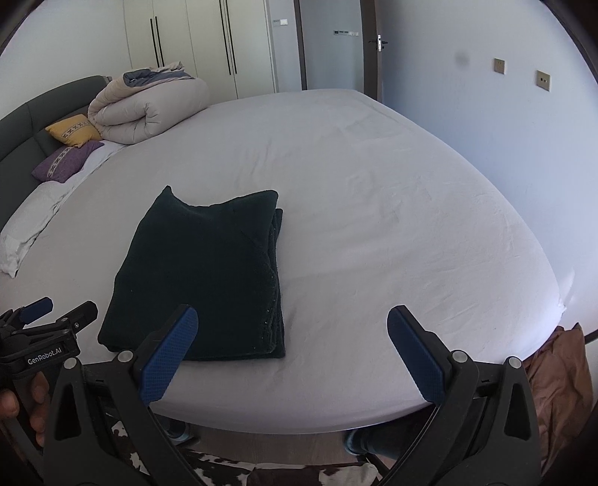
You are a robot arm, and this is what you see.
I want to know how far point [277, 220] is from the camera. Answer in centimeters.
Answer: 30.5
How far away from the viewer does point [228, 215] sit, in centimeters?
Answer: 27.8
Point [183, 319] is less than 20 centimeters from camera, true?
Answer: yes
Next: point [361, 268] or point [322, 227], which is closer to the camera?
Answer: point [361, 268]
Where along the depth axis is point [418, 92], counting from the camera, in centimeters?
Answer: 132.4
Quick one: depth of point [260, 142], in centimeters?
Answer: 54.7
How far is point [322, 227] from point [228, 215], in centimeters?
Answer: 12.3
